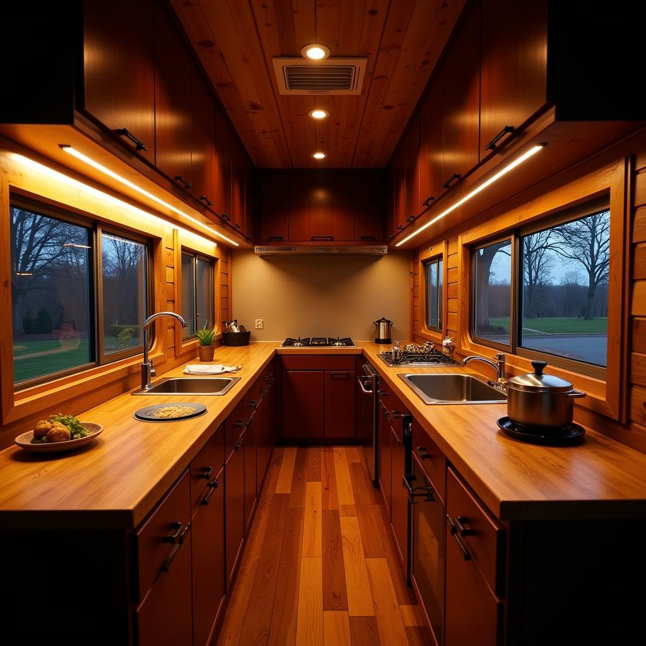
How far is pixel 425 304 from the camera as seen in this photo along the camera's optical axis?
4188mm

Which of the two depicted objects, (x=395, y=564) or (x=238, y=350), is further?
(x=238, y=350)

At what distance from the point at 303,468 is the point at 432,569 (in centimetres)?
203

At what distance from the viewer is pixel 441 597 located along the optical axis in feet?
4.88

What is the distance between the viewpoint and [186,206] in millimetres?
2332

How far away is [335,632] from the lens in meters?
1.81

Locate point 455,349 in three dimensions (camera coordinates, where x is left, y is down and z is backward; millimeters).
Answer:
(-948, 188, -3107)

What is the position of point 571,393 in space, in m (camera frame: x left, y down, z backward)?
(-0.77, 0.22, -1.35)

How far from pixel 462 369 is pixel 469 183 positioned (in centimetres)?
121

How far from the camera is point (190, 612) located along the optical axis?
4.49ft

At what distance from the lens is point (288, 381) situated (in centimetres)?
400

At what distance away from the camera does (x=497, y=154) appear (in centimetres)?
156

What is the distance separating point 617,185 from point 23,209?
2024 millimetres

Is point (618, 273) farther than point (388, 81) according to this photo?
No

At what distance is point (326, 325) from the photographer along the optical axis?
4605 millimetres

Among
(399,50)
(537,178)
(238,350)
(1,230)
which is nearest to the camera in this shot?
(1,230)

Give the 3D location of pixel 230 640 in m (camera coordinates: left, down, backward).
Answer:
(0.38, 1.30, -1.77)

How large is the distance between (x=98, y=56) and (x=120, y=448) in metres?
1.19

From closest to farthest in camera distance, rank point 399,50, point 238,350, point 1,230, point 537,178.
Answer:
point 1,230 < point 537,178 < point 399,50 < point 238,350

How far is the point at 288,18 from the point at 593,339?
1893mm

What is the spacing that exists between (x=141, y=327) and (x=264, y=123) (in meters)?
1.68

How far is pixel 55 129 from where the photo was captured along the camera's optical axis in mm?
1230
